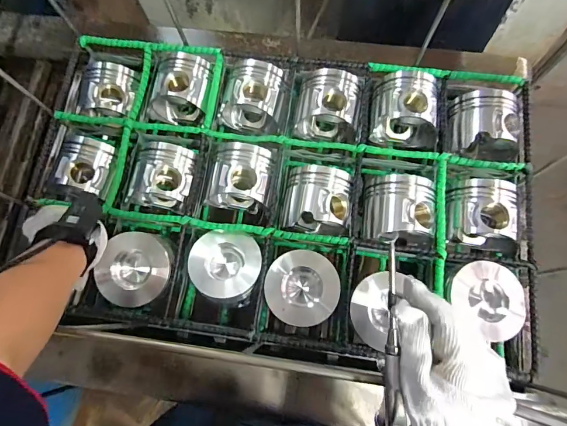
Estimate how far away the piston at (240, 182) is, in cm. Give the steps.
Edges: (248, 143), (236, 209)
Actual size ~ 11.3 cm
Size in the image = sqrt((248 - 236)**2 + (209 - 143)**2) = 67 px
Focal length ~ 360 px
Depth = focal length * actual size / size in the image = 360 * 11.3 / 67 = 60.7 cm
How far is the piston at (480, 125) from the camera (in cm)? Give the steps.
Edges: (484, 88), (485, 160)
Actual size ~ 12.3 cm
Size in the image = sqrt((485 - 484)**2 + (160 - 88)**2) = 72 px
Depth = focal length * actual size / size in the image = 360 * 12.3 / 72 = 61.5 cm
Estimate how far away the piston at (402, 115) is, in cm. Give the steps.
Edges: (402, 70), (403, 149)
Actual size ~ 13.9 cm
Size in the image = sqrt((403 - 402)**2 + (149 - 70)**2) = 79 px
Depth = focal length * actual size / size in the image = 360 * 13.9 / 79 = 63.3 cm
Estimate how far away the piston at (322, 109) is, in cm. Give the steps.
Edges: (326, 67), (326, 141)
Actual size ~ 13.1 cm
Size in the image = 141 - 67 = 74 px
Depth = focal length * actual size / size in the image = 360 * 13.1 / 74 = 63.7 cm
